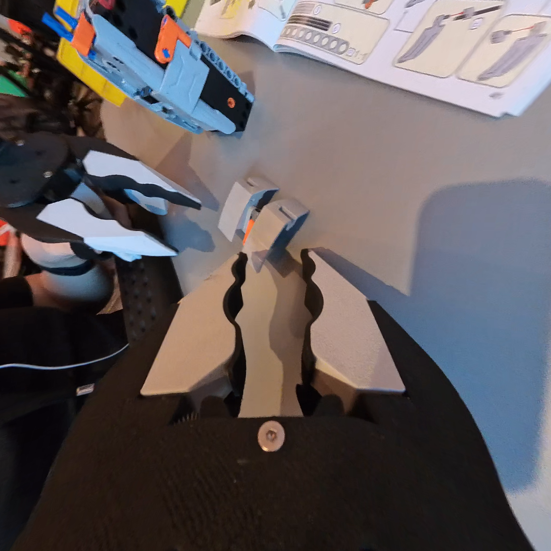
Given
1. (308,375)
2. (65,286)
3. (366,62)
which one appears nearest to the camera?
(308,375)

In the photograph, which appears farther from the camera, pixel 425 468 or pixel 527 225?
pixel 527 225

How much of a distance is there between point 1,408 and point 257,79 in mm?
381

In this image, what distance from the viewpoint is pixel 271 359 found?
0.16 m

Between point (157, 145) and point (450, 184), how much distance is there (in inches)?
14.00

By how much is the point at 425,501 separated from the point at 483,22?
185 mm

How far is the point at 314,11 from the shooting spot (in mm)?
161

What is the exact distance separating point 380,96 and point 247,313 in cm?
16.6

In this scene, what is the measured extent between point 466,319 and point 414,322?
0.065 ft

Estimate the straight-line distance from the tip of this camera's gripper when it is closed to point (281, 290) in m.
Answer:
0.03

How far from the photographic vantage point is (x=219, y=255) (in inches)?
8.42

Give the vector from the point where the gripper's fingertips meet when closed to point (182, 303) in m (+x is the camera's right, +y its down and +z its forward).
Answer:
(-0.036, 0.025, -0.059)

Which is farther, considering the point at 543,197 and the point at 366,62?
the point at 366,62

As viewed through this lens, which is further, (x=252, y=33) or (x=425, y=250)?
(x=252, y=33)

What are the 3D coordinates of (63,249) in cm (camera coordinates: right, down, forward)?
(-19.8, -2.4, 21.6)

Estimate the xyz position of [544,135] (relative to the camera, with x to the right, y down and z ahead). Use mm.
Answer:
(108, -56, 93)

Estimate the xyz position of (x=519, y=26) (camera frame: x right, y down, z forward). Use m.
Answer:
(0.105, -0.107, 0.100)

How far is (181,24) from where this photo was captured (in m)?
0.15

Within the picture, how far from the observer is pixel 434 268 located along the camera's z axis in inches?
4.36

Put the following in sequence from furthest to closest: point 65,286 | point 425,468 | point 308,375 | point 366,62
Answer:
point 65,286 → point 366,62 → point 308,375 → point 425,468

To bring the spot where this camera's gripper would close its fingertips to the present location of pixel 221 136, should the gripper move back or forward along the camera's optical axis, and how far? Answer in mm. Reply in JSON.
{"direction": "forward", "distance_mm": 77}

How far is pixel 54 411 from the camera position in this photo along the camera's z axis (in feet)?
0.78

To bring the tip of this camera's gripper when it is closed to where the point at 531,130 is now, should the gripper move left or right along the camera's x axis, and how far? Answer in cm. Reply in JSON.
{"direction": "right", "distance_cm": 10.7}

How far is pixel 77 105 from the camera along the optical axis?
344.3 cm

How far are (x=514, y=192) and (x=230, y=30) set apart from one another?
282 millimetres

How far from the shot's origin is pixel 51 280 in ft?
1.02

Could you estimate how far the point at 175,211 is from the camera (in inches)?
10.72
